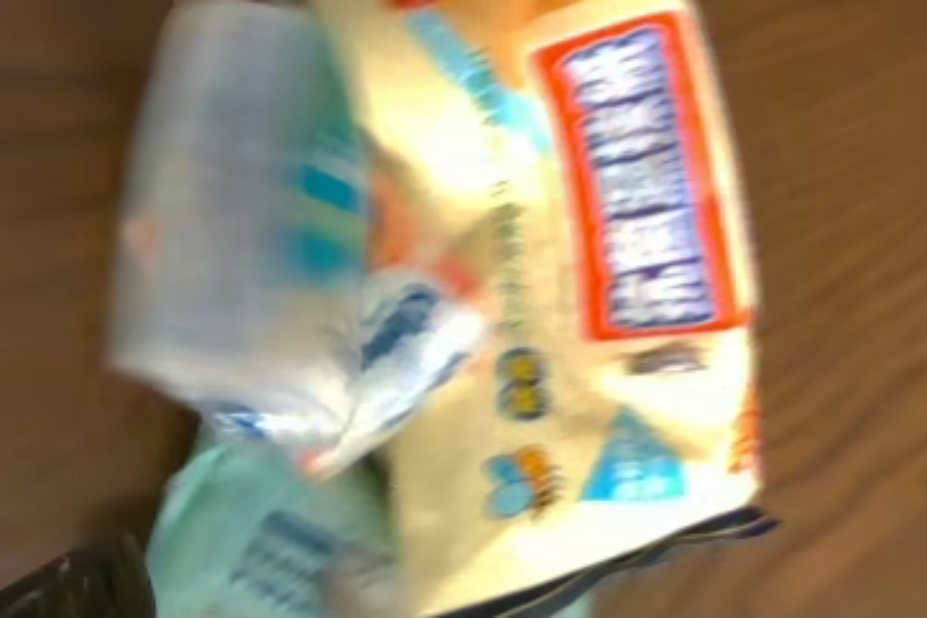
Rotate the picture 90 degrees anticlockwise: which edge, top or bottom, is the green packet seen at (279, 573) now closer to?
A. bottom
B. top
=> A.
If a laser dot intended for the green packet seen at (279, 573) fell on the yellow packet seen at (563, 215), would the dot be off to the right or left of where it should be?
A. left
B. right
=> B.
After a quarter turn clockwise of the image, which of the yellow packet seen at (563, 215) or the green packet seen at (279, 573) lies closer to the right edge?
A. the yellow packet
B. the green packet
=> A.
